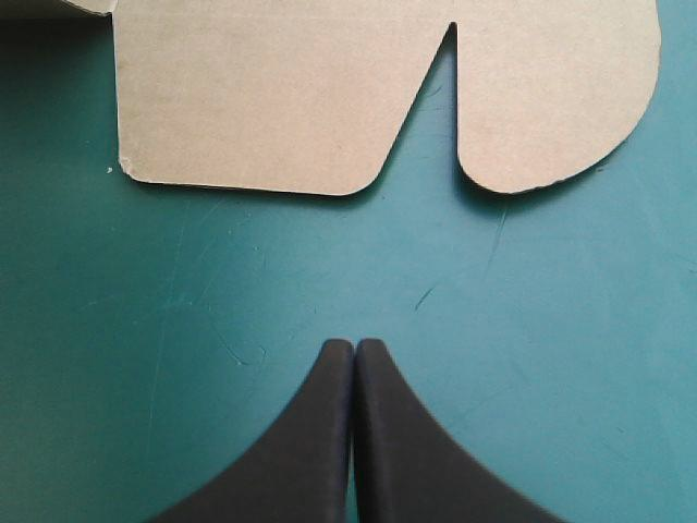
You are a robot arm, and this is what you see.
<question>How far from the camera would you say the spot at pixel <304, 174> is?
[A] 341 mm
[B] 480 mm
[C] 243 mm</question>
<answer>C</answer>
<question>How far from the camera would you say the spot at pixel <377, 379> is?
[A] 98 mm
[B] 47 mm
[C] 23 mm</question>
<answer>A</answer>
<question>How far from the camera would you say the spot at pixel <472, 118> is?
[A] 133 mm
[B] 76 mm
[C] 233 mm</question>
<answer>C</answer>
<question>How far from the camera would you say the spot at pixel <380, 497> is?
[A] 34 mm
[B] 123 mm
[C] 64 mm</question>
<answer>C</answer>
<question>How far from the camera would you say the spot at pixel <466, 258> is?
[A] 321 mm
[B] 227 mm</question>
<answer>B</answer>
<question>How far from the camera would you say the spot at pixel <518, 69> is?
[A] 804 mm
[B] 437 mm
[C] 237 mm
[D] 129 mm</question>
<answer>C</answer>
